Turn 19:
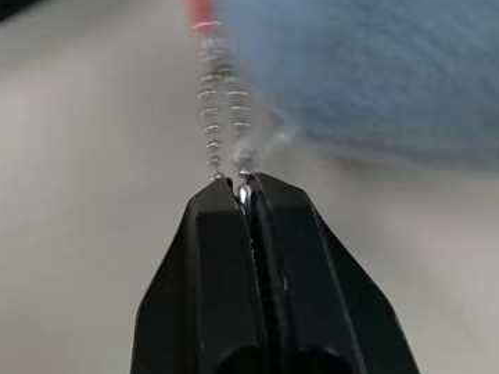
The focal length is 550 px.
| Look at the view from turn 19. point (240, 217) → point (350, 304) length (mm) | 19 |
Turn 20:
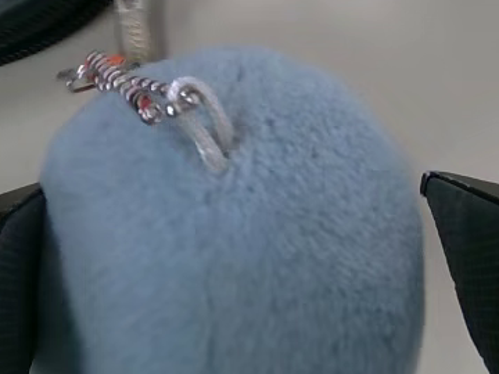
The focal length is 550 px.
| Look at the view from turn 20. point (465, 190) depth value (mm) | 88 |
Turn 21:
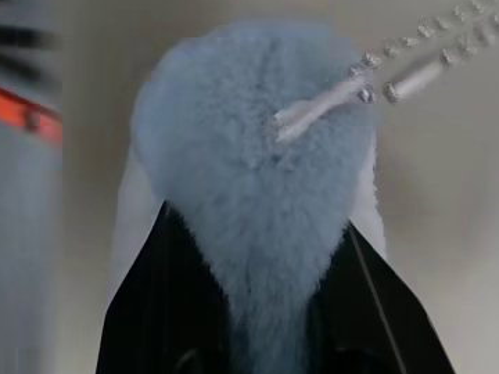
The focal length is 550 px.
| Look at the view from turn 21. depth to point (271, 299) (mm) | 66 |
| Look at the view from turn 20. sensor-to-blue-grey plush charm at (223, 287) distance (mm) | 73 |
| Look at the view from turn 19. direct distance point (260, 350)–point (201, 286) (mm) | 10 |
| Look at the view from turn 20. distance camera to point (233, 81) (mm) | 84 |
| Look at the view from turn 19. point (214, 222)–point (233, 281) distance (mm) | 11 |
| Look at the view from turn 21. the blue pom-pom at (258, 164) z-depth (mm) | 70 |
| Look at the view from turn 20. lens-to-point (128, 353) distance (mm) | 74 |
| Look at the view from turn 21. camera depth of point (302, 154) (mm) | 72 |
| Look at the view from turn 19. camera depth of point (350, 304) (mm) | 69 |
